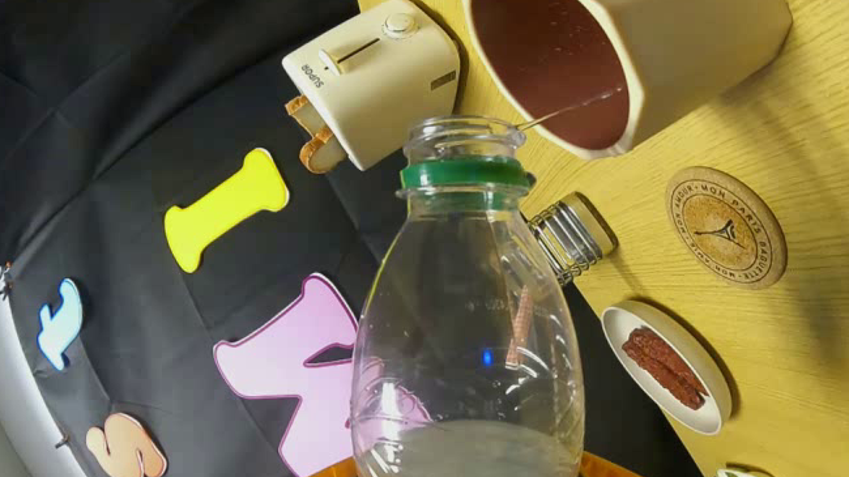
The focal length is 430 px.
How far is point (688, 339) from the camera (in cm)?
34.0
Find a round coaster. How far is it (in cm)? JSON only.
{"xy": [722, 220], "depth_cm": 21.8}
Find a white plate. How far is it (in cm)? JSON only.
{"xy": [630, 314], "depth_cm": 38.6}
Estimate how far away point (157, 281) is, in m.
0.69
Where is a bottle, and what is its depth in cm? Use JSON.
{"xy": [468, 409], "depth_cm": 8.7}
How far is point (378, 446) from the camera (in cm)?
9.1
